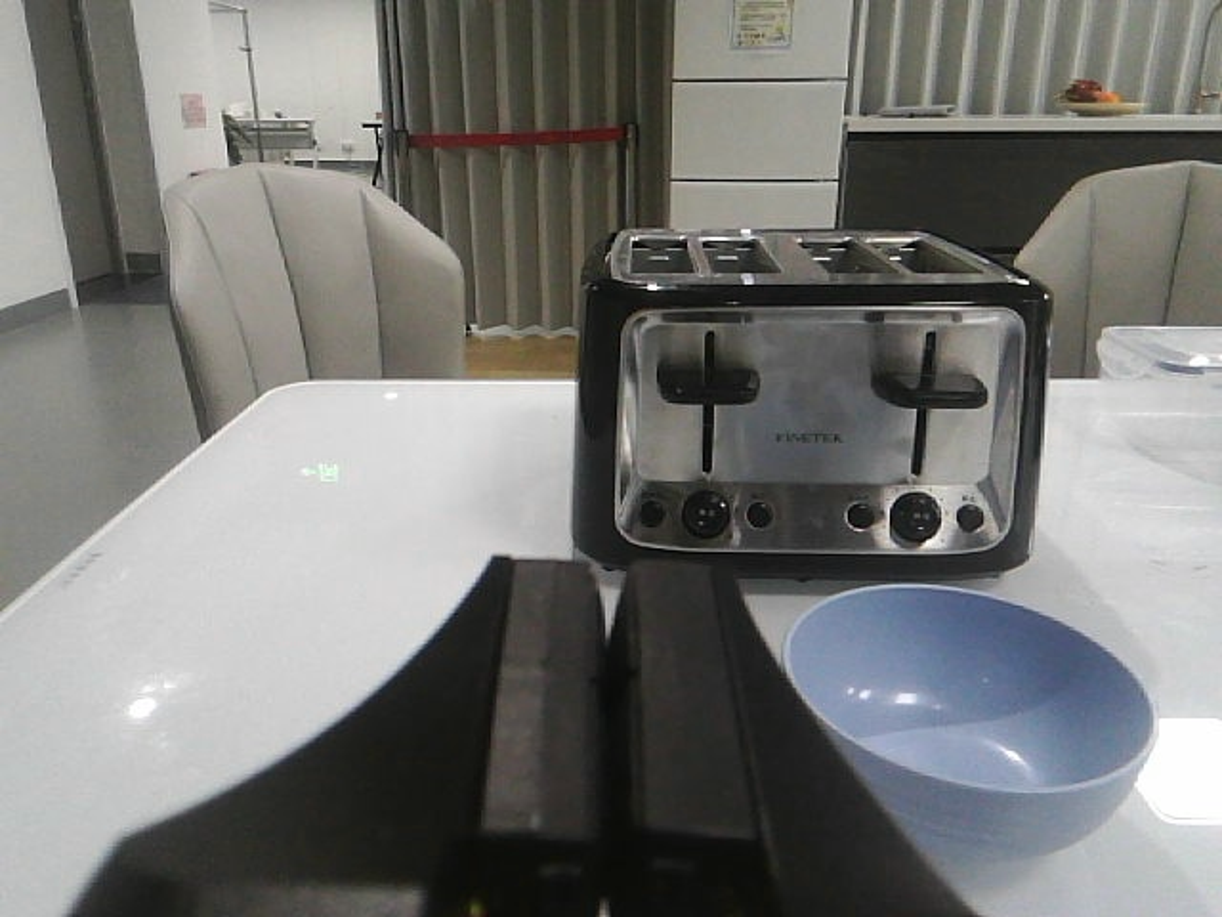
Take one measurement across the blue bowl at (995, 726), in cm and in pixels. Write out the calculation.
True size ≈ 13.1 cm
Edges: (876, 586), (1087, 833)
Size in pixels = √((1087 - 876)² + (833 - 586)²) = 325 px
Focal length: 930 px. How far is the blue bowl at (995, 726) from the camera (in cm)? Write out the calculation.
Depth = focal length × true size / size in pixels = 930 × 13.1 / 325 = 37.5 cm
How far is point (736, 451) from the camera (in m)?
0.52
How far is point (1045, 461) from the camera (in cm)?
73.3
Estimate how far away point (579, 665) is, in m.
0.09
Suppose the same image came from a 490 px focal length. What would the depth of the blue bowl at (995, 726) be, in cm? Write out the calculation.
Depth = focal length × true size / size in pixels = 490 × 13.1 / 325 = 19.8 cm
